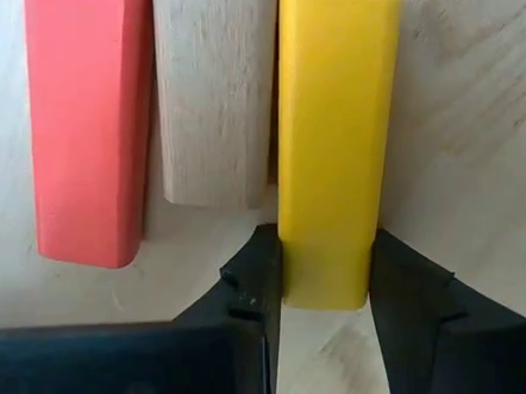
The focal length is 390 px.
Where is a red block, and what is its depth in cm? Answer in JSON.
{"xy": [88, 0], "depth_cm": 7.6}
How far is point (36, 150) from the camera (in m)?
0.09
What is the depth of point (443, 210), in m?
0.10
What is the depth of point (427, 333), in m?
0.06
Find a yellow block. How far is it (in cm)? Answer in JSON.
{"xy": [339, 29], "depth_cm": 7.4}
